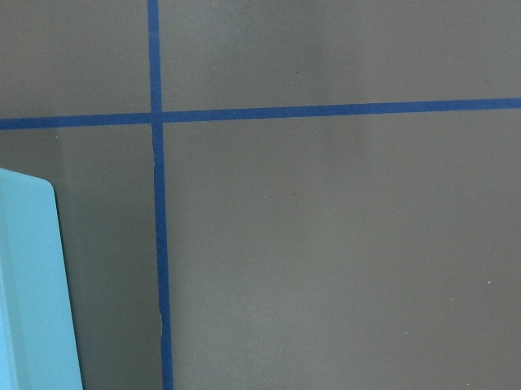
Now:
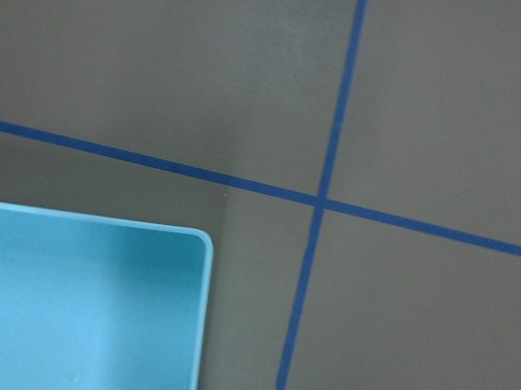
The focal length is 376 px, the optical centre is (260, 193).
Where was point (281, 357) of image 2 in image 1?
[160, 283]
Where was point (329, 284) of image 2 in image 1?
[188, 197]
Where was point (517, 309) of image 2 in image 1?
[388, 170]
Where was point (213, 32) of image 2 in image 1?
out of view
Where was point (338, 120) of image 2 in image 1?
[150, 29]
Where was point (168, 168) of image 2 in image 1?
out of view
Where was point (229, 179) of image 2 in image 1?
[56, 119]
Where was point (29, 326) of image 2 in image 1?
out of view
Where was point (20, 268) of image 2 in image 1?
out of view
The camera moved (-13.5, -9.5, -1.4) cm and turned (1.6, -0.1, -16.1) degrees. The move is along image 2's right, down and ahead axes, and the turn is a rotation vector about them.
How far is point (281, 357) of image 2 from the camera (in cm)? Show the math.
In image 1: (160, 283)
Lens distortion: small
Without the rotation = (160, 283) rotated by (-1.6, 0.1, 16.1) degrees = (137, 263)
Parallax in x = 137 - 281 = -144 px
Pixels from centre = 137 - 260 = -123 px
Depth = (focal length × move right - pixels from centre × move ahead) / parallax = (376 × (-13.5) - (-123) × (-1.4)) / (-144) = (-5076 - 172.2) / (-144) = -5248.2 / (-144) = 36.4 cm
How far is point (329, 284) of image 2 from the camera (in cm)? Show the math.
In image 1: (188, 197)
Lens distortion: small
Without the rotation = (188, 197) rotated by (-1.6, 0.1, 16.1) degrees = (189, 187)
Parallax in x = 189 - 329 = -140 px
Pixels from centre = 189 - 260 = -71 px
Depth = (focal length × move right - pixels from centre × move ahead) / parallax = (376 × (-13.5) - (-71) × (-1.4)) / (-140) = (-5076 - 99.4) / (-140) = -5175.4 / (-140) = 37.0 cm
